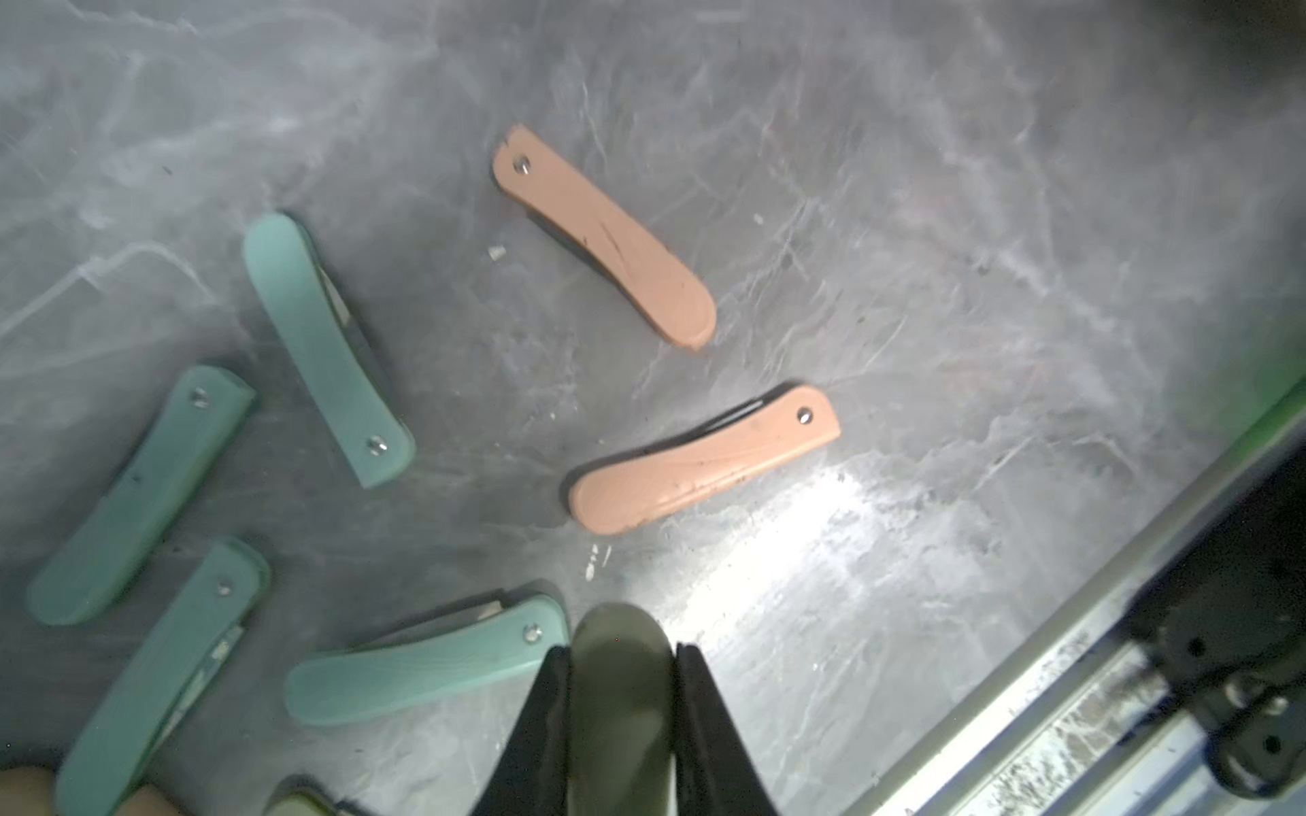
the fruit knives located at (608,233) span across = 2.0 centimeters
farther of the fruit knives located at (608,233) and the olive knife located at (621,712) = the fruit knives
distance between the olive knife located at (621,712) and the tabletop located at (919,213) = 19.0 centimeters
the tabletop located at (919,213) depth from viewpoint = 17.5 centimeters
